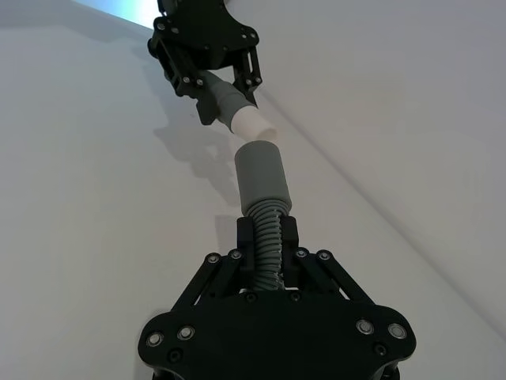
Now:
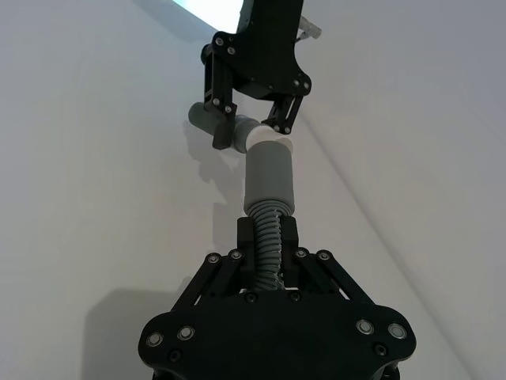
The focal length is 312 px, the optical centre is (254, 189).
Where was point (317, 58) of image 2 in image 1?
[265, 41]
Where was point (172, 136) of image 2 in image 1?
[135, 151]
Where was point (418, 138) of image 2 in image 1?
[375, 97]
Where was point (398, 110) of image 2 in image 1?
[351, 74]
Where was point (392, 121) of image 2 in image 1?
[348, 86]
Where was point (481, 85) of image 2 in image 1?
[420, 32]
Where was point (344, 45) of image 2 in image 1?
[287, 23]
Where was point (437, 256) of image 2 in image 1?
[416, 204]
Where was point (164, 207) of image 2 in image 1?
[139, 218]
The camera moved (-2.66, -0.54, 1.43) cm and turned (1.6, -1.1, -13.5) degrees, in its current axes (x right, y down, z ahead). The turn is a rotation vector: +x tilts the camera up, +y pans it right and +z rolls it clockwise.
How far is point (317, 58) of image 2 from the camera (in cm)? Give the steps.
Match in image 1: (265, 41)
Lens distortion: small
With the camera's turn undone = (265, 41) rotated by (-1.6, 1.1, 13.5) degrees = (304, 58)
Shift in x = 304 − 317 = -13 px
Pixels from centre = 304 − 254 = 50 px
Depth = (focal length × move right − pixels from centre × move ahead) / shift = (312 × (-2.66) − 50 × 1.43) / (-13) = (-829.92 − 71.5) / (-13) = -901.42 / (-13) = 69.3 cm
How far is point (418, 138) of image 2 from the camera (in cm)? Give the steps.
Match in image 1: (375, 97)
Lens distortion: small
With the camera's turn undone = (375, 97) rotated by (-1.6, 1.1, 13.5) degrees = (398, 137)
Shift in x = 398 − 418 = -20 px
Pixels from centre = 398 − 254 = 144 px
Depth = (focal length × move right − pixels from centre × move ahead) / shift = (312 × (-2.66) − 144 × 1.43) / (-20) = (-829.92 − 205.92) / (-20) = -1035.84 / (-20) = 51.8 cm
